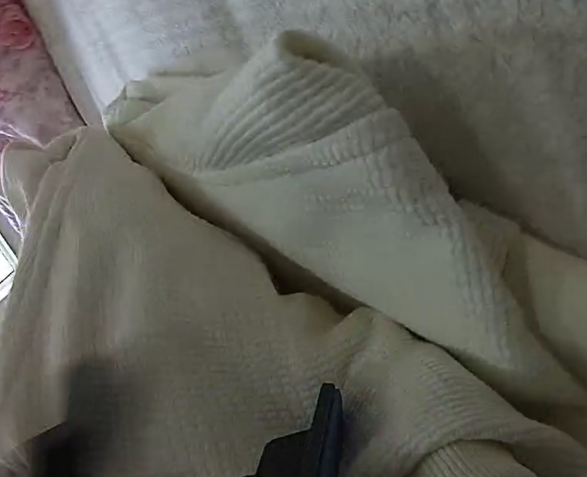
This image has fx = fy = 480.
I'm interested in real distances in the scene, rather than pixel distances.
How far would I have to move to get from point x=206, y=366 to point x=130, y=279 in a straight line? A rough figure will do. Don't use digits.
four centimetres
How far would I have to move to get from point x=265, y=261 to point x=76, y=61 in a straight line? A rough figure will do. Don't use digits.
thirty-five centimetres
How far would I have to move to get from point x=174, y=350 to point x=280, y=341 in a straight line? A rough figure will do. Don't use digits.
three centimetres
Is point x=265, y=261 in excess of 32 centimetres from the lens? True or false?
false
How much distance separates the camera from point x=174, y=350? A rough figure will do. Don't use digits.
thirteen centimetres
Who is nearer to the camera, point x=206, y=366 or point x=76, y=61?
point x=206, y=366
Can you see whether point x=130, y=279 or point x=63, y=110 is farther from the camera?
point x=63, y=110
